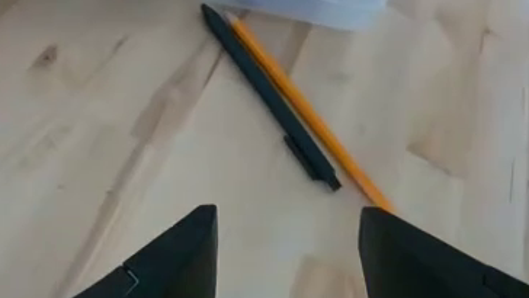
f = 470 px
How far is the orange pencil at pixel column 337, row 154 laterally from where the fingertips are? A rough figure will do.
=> Right by 0.04 m
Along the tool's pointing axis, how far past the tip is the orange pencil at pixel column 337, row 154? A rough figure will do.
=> 0.17 m
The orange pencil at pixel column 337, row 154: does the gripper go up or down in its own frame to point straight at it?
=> Down
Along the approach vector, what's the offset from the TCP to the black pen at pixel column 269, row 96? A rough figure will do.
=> 0.18 m
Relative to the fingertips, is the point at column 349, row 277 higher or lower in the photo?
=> Lower
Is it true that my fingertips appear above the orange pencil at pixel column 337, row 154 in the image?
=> No
